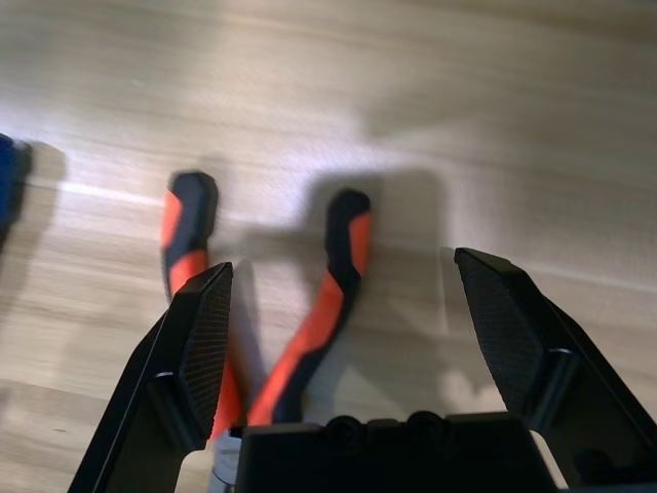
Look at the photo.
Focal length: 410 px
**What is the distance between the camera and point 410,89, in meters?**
About 0.155 meters.

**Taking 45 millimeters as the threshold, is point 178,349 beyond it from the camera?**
Yes.

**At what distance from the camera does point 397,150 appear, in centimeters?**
About 15.5 centimeters.

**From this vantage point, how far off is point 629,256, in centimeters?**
About 15.2 centimeters.

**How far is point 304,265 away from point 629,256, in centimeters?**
About 12.4 centimeters.

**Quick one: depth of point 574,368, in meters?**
About 0.078 meters.

